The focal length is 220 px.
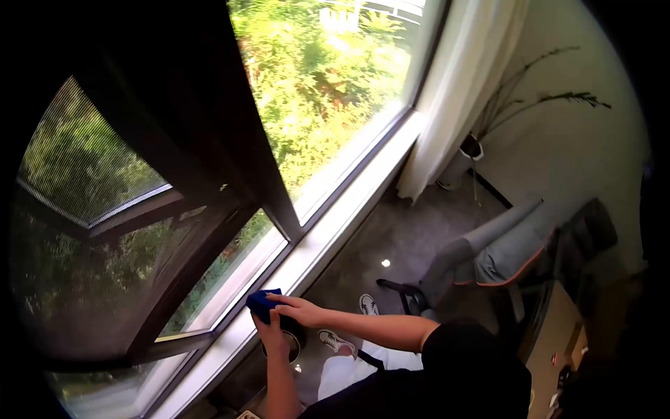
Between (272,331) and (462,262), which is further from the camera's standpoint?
(462,262)

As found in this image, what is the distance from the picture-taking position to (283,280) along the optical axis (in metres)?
0.84

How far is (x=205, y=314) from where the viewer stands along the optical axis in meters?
0.77

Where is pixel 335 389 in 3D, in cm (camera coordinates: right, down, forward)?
(2.1, 58.0, 52.7)

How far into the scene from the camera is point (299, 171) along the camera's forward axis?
18.857ft

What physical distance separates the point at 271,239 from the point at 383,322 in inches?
25.33

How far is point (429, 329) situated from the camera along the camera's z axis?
380 mm

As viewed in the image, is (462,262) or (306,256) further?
(306,256)

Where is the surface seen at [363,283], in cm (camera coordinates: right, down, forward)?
(23.7, 50.4, 143.4)

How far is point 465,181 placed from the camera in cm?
159.1

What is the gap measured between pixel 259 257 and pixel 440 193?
1498 mm

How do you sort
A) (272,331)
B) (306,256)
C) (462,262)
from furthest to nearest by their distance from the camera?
1. (306,256)
2. (462,262)
3. (272,331)

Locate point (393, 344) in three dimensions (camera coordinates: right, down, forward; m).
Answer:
(0.143, 0.295, 0.396)

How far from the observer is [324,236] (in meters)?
0.91

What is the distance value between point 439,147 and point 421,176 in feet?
1.06

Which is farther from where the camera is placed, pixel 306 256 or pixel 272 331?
pixel 306 256

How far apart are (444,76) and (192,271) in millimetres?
1220

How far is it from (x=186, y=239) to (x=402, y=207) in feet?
5.14

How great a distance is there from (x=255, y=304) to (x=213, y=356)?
0.65 metres

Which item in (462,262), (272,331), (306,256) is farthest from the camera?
(306,256)

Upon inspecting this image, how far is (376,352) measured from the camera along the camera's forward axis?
615 mm

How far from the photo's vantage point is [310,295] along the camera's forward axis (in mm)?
1391

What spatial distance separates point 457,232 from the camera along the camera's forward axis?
1467mm
